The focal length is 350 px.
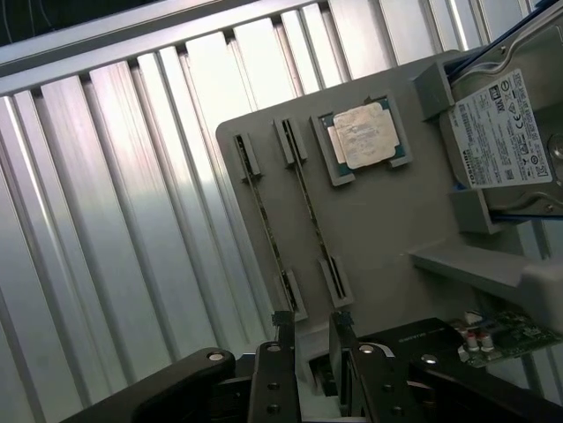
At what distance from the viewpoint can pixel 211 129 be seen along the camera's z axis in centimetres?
27.8

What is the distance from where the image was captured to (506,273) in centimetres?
17.0

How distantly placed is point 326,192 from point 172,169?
0.405 feet

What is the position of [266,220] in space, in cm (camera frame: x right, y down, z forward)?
(-1.2, 0.7, 26.9)

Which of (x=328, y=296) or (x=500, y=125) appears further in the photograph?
(x=328, y=296)

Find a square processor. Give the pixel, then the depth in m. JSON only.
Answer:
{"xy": [363, 134], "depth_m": 0.260}

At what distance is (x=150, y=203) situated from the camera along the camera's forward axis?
27.7 cm

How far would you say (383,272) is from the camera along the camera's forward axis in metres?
0.273

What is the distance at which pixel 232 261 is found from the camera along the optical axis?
0.916 feet

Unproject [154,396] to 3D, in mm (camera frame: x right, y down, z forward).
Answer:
(-30, 43, 80)

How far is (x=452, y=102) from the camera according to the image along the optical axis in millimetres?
238

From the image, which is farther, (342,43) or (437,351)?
(342,43)

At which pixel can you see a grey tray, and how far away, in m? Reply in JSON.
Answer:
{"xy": [379, 222], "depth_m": 0.273}

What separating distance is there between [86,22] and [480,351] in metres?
0.368

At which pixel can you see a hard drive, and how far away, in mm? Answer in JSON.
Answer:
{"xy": [502, 132], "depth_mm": 204}

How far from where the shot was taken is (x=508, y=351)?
0.665ft

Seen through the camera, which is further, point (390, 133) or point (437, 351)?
point (390, 133)

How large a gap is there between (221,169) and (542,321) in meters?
0.222

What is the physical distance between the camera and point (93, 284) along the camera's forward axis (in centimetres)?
27.6

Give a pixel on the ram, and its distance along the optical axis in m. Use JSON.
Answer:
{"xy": [312, 207], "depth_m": 0.260}

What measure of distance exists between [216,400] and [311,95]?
0.232 meters
